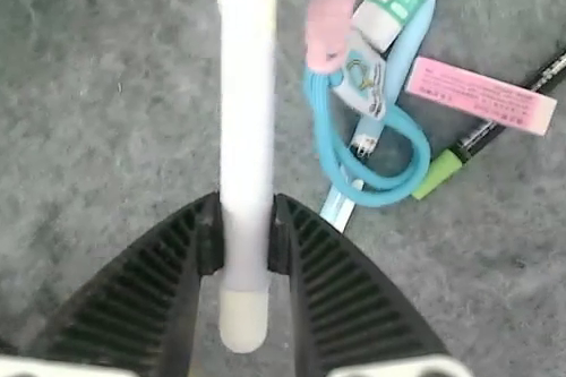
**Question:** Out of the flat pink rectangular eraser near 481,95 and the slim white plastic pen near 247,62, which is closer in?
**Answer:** The slim white plastic pen is closer to the camera.

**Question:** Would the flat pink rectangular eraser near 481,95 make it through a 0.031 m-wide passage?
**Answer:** Yep

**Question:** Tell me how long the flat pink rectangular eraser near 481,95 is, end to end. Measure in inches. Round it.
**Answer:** Probably 2 in.

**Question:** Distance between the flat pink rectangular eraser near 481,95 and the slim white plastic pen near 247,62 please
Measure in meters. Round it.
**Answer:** 0.13 m

